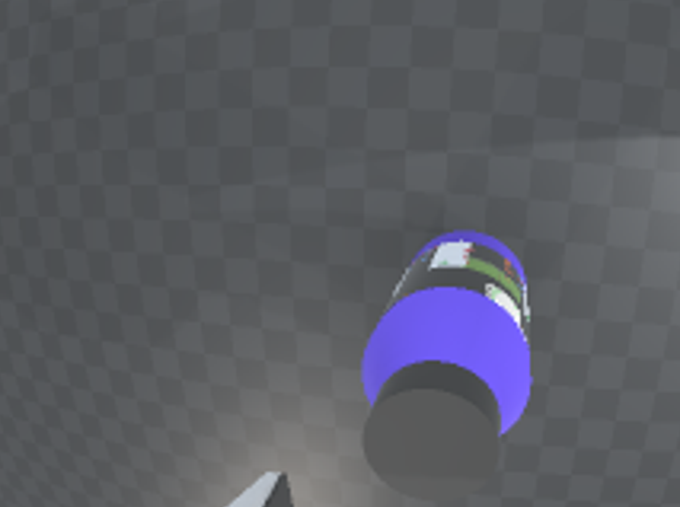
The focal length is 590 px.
<question>Which object lies further away from the lens, the bottle located at (x=448, y=368) or point (x=90, y=349)?</question>
<answer>point (x=90, y=349)</answer>
<question>What's the range from the camera to point (x=423, y=65)? (Unit: mm)</question>
<answer>197 mm</answer>
<question>Hey, which is nearer the camera, point (x=234, y=212) or point (x=43, y=266)?</question>
<answer>point (x=234, y=212)</answer>
<question>How far from the bottle located at (x=448, y=368) is point (x=43, y=266)? (Unit: mm)</question>
<answer>225 mm</answer>
<question>Length of the straight line joining point (x=90, y=349) and point (x=119, y=345)? (Unit: mm)</question>
<answer>20 mm</answer>
<question>Tell me how far into the scene point (x=164, y=173) sits, measured from the camera. (Unit: mm)</question>
<answer>236 mm</answer>
